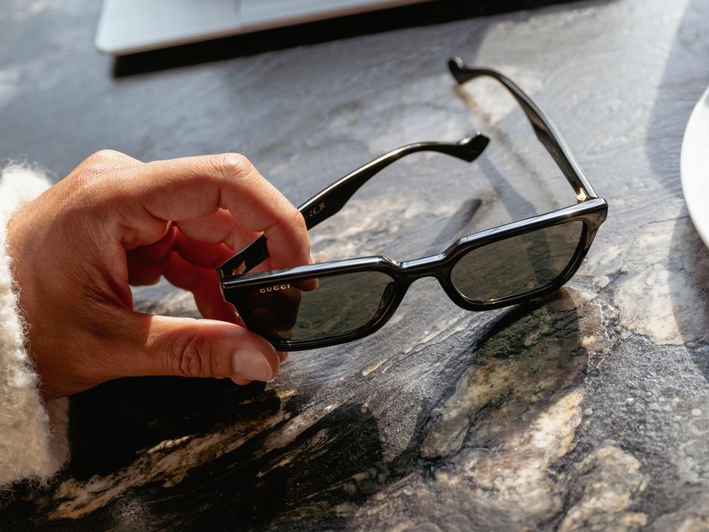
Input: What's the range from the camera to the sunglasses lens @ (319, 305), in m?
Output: 0.400 m.
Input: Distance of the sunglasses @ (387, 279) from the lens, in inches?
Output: 15.7 in.
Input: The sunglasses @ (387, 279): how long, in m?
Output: 0.131 m.
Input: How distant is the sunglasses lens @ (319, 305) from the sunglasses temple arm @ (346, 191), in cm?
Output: 6.6 cm.
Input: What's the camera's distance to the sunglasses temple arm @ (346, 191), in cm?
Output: 45.0 cm.
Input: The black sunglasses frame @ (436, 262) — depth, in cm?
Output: 39.6 cm.
